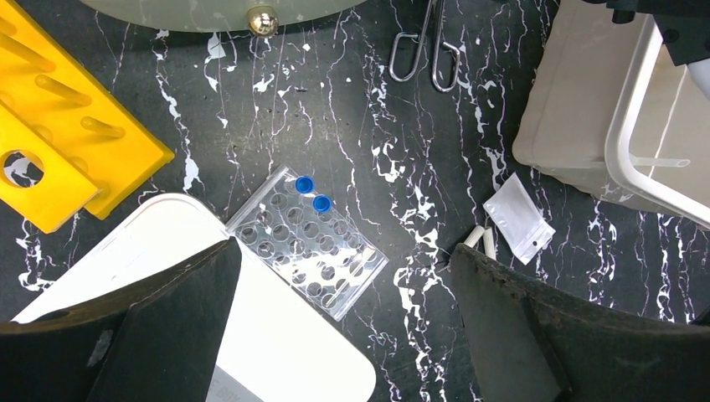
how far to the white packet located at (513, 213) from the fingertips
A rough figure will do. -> Looks like 33 centimetres.
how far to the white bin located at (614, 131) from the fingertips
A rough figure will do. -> Looks like 25 centimetres.
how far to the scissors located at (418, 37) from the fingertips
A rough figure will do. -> Looks like 30 centimetres.
